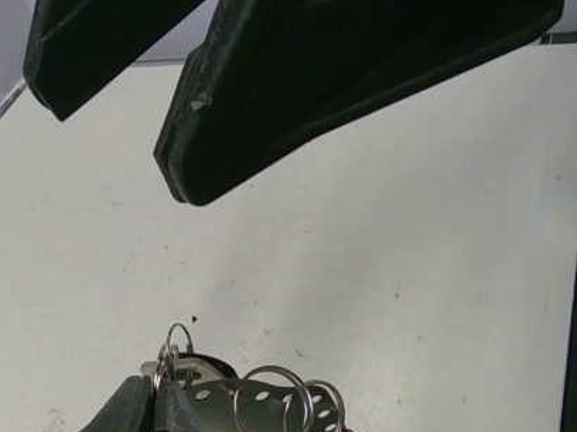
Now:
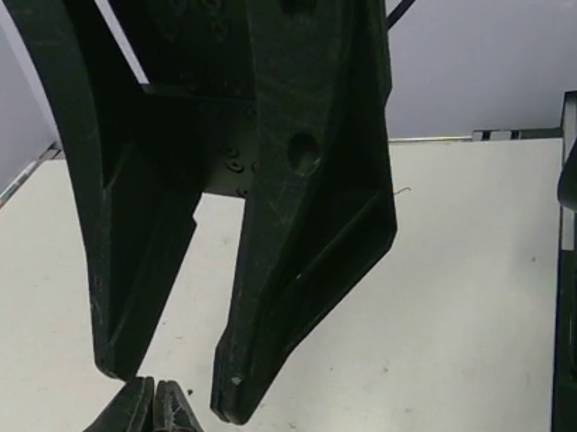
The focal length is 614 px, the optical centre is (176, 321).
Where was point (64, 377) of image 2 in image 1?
[66, 304]
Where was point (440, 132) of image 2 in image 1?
hidden
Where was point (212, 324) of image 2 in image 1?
[216, 247]
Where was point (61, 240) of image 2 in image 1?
[58, 159]
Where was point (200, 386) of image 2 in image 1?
[204, 312]
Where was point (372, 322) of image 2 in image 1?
[384, 246]
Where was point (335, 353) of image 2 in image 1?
[345, 278]
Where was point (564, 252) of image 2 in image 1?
out of view
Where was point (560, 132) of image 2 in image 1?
out of view
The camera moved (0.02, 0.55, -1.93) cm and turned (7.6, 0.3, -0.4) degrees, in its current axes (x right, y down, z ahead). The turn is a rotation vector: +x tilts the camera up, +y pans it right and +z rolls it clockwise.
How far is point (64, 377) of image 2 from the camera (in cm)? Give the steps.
Match in image 1: (66, 304)
Lens distortion: small
Corrected for the turn = (66, 304) rotated by (-7.6, -0.3, 0.4) degrees = (62, 385)
Shift in y = 385 - 377 = 8 px, too small to triangulate
Depth by eye ≈ 60.5 cm
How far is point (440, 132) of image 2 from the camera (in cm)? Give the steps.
Match in image 1: hidden, so can't triangulate
Depth by eye ≈ 75.8 cm
